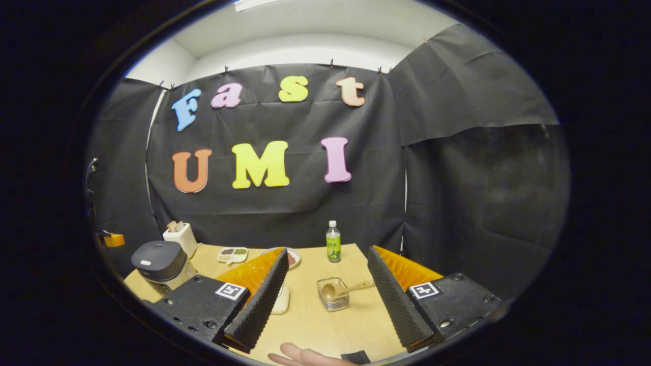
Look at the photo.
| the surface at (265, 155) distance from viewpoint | 0.901 m. |
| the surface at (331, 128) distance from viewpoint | 0.936 m. |
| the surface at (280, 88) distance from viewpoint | 0.848 m. |
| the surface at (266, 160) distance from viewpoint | 0.902 m. |
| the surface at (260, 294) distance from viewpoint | 0.070 m. |
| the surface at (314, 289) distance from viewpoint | 0.454 m. |
